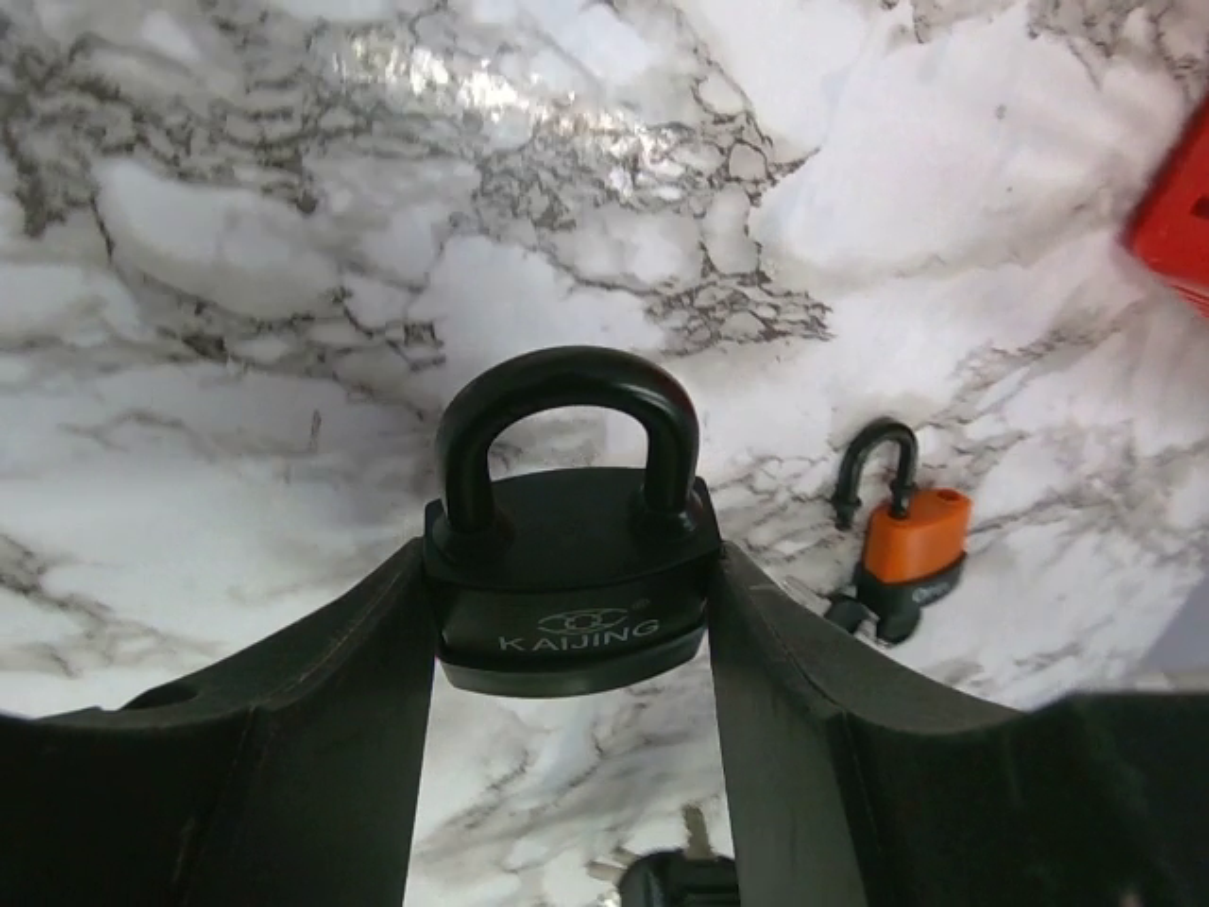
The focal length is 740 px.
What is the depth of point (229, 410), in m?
0.149
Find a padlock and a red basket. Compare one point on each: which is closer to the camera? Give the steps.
Padlock: pixel (569, 575), depth ≈ 12.6 cm
Red basket: pixel (1168, 231), depth ≈ 26.4 cm
Comparison: 12.6 < 26.4
Closer: padlock
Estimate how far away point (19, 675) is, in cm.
15.3
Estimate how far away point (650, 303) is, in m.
0.187
